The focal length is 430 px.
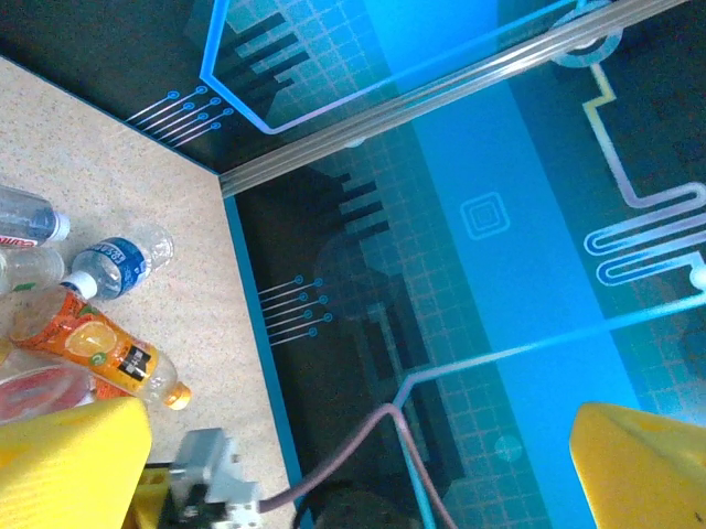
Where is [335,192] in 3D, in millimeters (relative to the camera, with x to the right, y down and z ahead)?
(-35, -145, 875)

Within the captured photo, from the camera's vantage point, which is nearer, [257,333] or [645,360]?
[645,360]

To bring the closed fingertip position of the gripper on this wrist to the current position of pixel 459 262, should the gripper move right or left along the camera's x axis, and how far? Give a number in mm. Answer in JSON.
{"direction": "right", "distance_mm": 193}

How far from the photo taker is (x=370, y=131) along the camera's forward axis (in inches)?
33.71

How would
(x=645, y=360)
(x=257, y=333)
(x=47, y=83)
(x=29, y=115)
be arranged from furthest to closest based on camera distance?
(x=257, y=333) > (x=645, y=360) > (x=47, y=83) > (x=29, y=115)

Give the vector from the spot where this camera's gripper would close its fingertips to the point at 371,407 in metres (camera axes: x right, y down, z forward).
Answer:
(0.033, 0.233, 0.707)

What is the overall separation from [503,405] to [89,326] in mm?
635

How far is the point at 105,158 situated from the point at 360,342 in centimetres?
51.9

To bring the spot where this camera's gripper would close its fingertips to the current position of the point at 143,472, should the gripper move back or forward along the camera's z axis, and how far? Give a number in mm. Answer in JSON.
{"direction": "forward", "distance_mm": 224}

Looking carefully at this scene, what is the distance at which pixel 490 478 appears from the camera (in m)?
0.73

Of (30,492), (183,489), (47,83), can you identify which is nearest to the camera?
(30,492)

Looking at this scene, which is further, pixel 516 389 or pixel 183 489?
pixel 516 389

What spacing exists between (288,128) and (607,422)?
82.3cm

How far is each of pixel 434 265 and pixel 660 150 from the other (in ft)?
1.37

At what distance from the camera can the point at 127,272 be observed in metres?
0.48

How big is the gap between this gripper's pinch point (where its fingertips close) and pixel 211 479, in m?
0.20

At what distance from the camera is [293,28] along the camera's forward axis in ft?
1.96

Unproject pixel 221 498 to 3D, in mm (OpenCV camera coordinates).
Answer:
(-76, 135, 244)

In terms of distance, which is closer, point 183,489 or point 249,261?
point 183,489

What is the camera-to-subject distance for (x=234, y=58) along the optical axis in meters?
0.62

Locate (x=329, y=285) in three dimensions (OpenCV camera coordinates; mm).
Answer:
(-47, 44, 855)

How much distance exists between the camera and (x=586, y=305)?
2.343ft

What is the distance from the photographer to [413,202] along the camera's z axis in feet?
2.71

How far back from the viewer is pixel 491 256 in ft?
2.53

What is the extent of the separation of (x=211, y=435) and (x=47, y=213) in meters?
0.30

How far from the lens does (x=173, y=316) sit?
2.031 ft

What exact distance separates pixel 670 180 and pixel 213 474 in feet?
2.60
